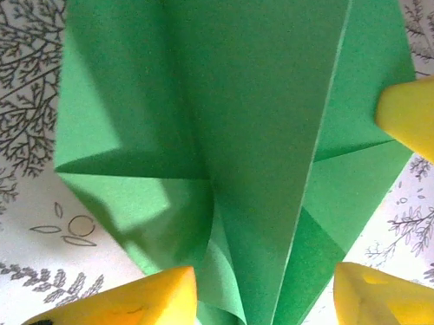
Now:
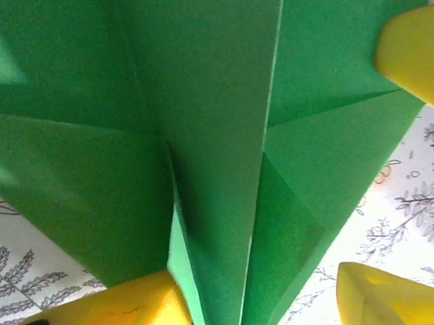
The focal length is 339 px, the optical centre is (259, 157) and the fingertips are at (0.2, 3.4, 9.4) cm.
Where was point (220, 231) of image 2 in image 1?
[259, 255]
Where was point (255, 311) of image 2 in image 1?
[282, 321]
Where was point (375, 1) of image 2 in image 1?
[373, 70]
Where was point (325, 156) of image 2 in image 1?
[339, 190]
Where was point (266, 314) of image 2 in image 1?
[291, 323]
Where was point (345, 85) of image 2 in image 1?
[354, 135]
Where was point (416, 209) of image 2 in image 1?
[404, 229]
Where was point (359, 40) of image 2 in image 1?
[363, 101]
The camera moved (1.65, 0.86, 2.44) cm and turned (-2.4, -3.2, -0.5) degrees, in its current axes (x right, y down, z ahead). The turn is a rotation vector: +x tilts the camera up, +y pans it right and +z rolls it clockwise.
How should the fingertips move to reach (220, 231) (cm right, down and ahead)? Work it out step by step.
Match in image 1: (259, 255)
Lens distortion: small
Without the rotation = (259, 255) rotated by (2.4, 3.2, 0.5) degrees = (277, 240)
Disparity in x = 277 - 220 = 57 px
Pixels from centre = 277 - 259 = 18 px
Depth = (focal length * move right - pixels from centre * move ahead) / disparity = (339 * 1.65 - 18 * 2.44) / 57 = (559.35 - 43.92) / 57 = 515.43 / 57 = 9.0 cm
Right of the camera = (x - centre x) * depth / focal length = (220 - 259) * 9.0 / 339 = -1.0 cm
Down from the camera = (y - centre y) * depth / focal length = (231 - 157) * 9.0 / 339 = 2.0 cm
Offset = (right, down, depth) - fingertips = (-1.0, 2.0, 9.0) - (0.2, 3.4, 9.4) = (-1.2, -1.4, -0.4) cm
Between the fingers? maybe
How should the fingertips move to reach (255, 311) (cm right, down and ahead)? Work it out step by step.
Match in image 1: (282, 321)
Lens distortion: small
Without the rotation = (282, 321) rotated by (2.4, 3.2, 0.5) degrees = (299, 305)
Disparity in x = 299 - 255 = 44 px
Pixels from centre = 299 - 259 = 40 px
Depth = (focal length * move right - pixels from centre * move ahead) / disparity = (339 * 1.65 - 40 * 2.44) / 44 = (559.35 - 97.6) / 44 = 461.75 / 44 = 10.5 cm
Right of the camera = (x - centre x) * depth / focal length = (255 - 259) * 10.5 / 339 = -0.1 cm
Down from the camera = (y - centre y) * depth / focal length = (311 - 157) * 10.5 / 339 = 4.8 cm
Offset = (right, down, depth) - fingertips = (-0.1, 4.8, 10.5) - (0.2, 3.4, 9.4) = (-0.3, 1.4, 1.1) cm
Between the fingers? maybe
